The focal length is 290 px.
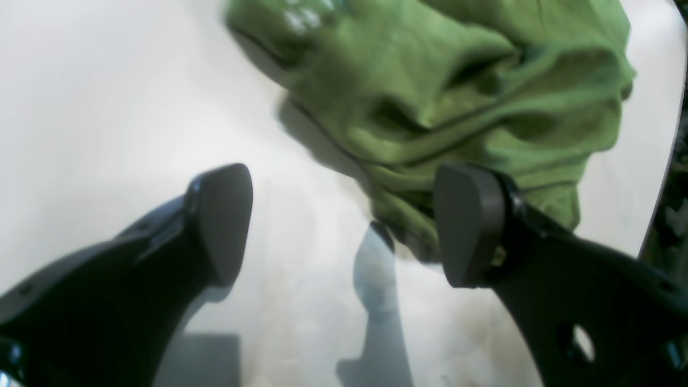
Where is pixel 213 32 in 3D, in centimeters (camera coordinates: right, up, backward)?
(-6.6, 7.9, -13.9)

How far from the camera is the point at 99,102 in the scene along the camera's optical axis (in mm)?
115

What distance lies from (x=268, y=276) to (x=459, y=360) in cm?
11.5

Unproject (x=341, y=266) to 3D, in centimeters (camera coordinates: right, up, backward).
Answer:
(-0.4, -3.5, -14.4)

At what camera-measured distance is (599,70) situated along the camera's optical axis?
0.13m

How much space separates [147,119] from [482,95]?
0.15 metres

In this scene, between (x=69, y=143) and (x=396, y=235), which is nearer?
(x=69, y=143)

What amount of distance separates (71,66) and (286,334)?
0.14 meters

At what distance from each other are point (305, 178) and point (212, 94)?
0.06m

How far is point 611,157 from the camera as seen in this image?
259mm

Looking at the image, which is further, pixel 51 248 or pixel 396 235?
pixel 396 235

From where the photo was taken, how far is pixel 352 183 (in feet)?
0.50

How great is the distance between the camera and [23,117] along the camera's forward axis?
10.2cm

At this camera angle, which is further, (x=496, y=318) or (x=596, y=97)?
(x=496, y=318)

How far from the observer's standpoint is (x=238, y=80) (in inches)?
5.54

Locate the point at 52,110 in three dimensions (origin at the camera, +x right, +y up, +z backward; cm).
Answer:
(-11.1, 3.2, -10.6)

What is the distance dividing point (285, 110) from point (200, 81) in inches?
1.57

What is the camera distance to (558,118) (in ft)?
0.43

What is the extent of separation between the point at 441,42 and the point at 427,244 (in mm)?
99

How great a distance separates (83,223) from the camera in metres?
0.11

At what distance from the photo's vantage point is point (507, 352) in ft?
0.57
